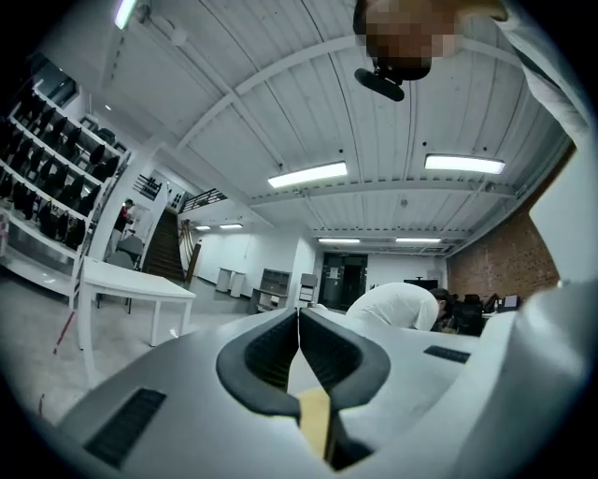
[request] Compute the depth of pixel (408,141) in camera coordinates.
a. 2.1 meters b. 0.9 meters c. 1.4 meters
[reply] c
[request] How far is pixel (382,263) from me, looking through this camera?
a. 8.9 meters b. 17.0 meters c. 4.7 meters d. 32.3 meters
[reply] c
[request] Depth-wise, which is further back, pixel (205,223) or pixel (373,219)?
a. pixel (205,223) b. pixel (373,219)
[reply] a
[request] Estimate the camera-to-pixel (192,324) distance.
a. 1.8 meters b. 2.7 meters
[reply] a
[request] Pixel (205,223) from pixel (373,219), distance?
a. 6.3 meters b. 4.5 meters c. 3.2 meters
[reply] a
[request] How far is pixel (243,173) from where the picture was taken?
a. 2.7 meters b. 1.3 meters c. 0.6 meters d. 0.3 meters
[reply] a
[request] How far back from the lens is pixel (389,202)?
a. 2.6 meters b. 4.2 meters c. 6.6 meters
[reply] a
